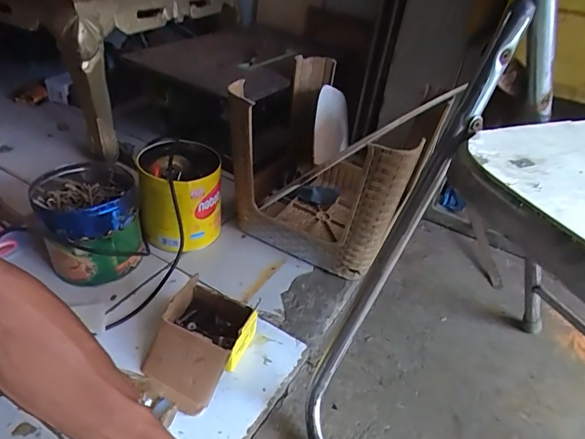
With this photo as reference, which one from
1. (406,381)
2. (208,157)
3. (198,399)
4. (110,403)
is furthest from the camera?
(208,157)

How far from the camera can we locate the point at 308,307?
730mm

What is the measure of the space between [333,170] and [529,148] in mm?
676

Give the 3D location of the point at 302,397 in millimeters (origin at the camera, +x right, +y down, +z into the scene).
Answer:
(15, 261, 619)

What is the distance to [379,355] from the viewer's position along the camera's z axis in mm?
682

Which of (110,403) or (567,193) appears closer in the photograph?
(567,193)

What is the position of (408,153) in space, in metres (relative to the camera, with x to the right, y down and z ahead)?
(0.165, -0.094, 0.597)

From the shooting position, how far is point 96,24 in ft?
2.608

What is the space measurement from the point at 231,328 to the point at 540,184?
0.480m

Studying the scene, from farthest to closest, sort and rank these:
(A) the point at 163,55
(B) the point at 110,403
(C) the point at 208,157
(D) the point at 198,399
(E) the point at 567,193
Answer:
(A) the point at 163,55, (C) the point at 208,157, (D) the point at 198,399, (B) the point at 110,403, (E) the point at 567,193

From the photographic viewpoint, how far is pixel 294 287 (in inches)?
29.85

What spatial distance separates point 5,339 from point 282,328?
0.410 metres

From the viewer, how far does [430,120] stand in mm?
891

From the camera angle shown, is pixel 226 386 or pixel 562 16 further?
pixel 562 16

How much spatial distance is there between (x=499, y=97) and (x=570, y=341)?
0.568 metres

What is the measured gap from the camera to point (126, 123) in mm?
1092

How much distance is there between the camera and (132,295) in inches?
27.22

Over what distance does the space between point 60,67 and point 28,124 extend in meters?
0.359

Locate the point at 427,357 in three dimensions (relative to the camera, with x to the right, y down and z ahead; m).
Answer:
(0.221, 0.226, 0.688)

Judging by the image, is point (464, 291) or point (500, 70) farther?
point (464, 291)

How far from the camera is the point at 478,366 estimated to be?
0.682 meters

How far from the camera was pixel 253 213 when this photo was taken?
802 mm

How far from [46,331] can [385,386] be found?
0.476m
